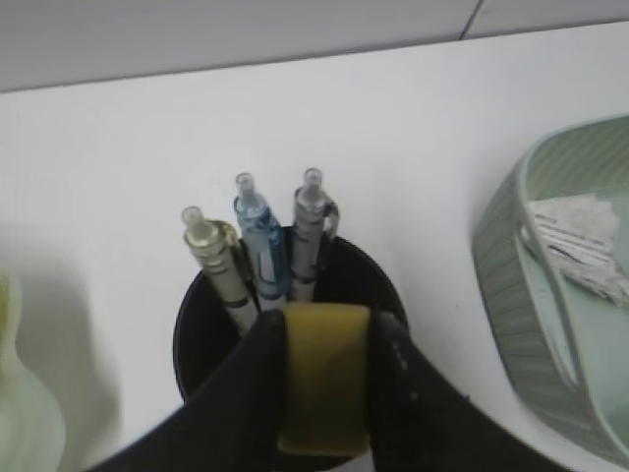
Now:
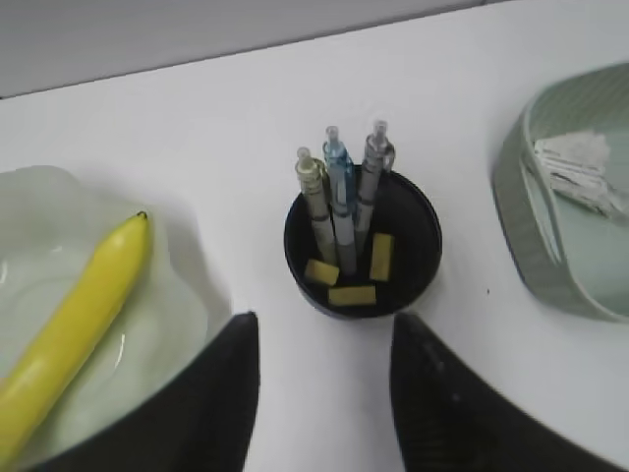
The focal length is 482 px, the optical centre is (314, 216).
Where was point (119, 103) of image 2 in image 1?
[8, 131]
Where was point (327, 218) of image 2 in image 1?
[247, 302]
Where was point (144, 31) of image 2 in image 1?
[38, 41]
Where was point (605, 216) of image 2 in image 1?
[614, 304]
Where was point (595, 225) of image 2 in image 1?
[600, 312]
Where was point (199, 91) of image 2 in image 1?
[113, 122]
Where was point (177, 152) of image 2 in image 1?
[75, 196]
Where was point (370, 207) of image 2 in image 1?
[309, 286]
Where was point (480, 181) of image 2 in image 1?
[458, 250]
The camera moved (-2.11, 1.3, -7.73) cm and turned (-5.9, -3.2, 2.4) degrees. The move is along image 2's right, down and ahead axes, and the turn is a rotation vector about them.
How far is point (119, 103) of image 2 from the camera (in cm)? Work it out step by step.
Same point in image 1: (8, 131)
Lens distortion: small
Corrected for the turn = (8, 131) rotated by (5.9, 3.2, -2.4) degrees = (34, 95)
Disparity in x = 34 − 119 = -85 px
Pixels from centre = 34 − 314 = -280 px
Depth = (focal length × move right − pixels from centre × move ahead) ÷ disparity = (482 × (-2.11) − (-280) × (-7.73)) ÷ (-85) = (-1017.02 − 2164.4) ÷ (-85) = -3181.42 ÷ (-85) = 37.4 cm
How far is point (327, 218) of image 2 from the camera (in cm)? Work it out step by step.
Same point in image 1: (247, 302)
Lens distortion: small
Corrected for the turn = (247, 302) rotated by (5.9, 3.2, -2.4) degrees = (278, 253)
Disparity in x = 278 − 327 = -49 px
Pixels from centre = 278 − 314 = -36 px
Depth = (focal length × move right − pixels from centre × move ahead) ÷ disparity = (482 × (-2.11) − (-36) × (-7.73)) ÷ (-49) = (-1017.02 − 278.28) ÷ (-49) = -1295.3 ÷ (-49) = 26.4 cm
